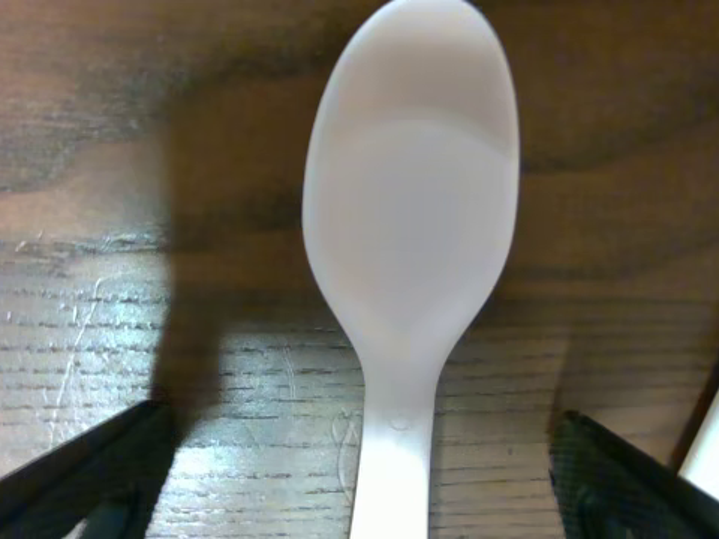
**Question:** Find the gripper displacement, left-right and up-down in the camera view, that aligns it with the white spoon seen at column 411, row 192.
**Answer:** 0.8cm to the right; 5.0cm up

